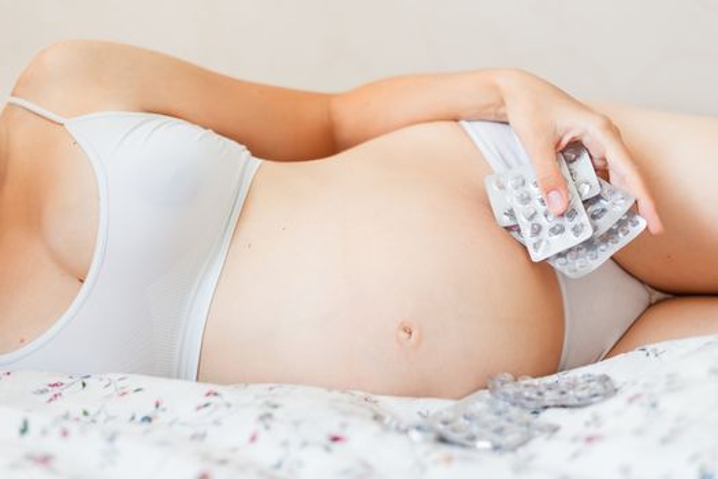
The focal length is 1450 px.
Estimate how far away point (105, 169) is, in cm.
109.9
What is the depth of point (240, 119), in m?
1.212
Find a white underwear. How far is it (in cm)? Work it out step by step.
Pixel: (587, 293)
Edge pixels: (486, 123), (617, 340)
Size in the image = sqrt((617 - 486)**2 + (340 - 123)**2) = 253 px
Real size ~ 20.0 cm
Distance = focal length * real size / size in the image = 1450 * 20.0 / 253 = 114.6 cm
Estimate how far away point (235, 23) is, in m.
1.434
